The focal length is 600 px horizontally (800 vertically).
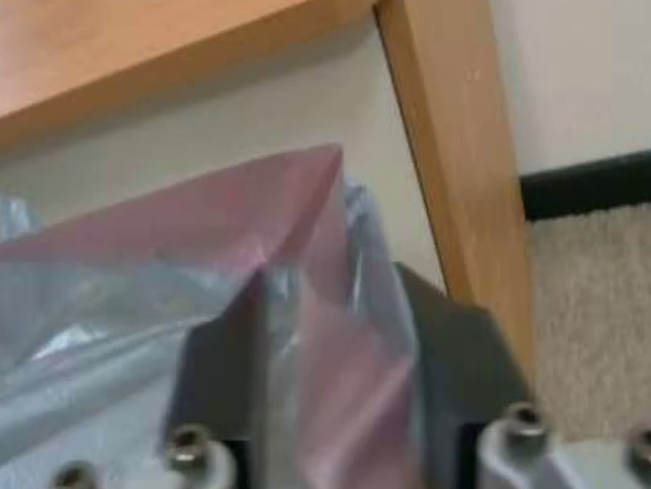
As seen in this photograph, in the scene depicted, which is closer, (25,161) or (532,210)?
(25,161)

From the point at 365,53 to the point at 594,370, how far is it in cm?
44.9

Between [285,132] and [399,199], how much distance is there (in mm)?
68

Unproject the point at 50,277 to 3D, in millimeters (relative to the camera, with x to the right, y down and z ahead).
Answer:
(-79, 7, 168)

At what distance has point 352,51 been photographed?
0.286 meters

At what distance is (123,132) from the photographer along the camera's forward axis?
337 mm

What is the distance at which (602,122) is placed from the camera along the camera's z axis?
71.1cm

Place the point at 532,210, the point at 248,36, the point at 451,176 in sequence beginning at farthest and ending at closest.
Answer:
1. the point at 532,210
2. the point at 451,176
3. the point at 248,36

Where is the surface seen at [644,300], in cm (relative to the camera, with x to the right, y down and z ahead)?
(32.9, 4.4, 64.6)

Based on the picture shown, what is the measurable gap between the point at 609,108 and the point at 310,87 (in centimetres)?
51.7

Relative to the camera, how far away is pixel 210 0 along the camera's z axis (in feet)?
1.000

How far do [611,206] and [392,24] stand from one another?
1.806 ft

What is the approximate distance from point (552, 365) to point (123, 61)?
0.504 meters

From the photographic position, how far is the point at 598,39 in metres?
0.657

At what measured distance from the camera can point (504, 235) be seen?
0.527 meters

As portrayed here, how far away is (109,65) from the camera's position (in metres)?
0.309

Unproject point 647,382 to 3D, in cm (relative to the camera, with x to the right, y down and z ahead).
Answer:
(30.8, 10.0, 59.7)

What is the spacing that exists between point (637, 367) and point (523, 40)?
27.8 cm

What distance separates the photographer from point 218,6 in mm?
296

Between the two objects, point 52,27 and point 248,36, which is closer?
point 248,36

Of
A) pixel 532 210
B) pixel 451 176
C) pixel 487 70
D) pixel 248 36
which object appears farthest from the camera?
pixel 532 210

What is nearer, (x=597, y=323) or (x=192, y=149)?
(x=192, y=149)

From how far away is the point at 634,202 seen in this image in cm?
72.5
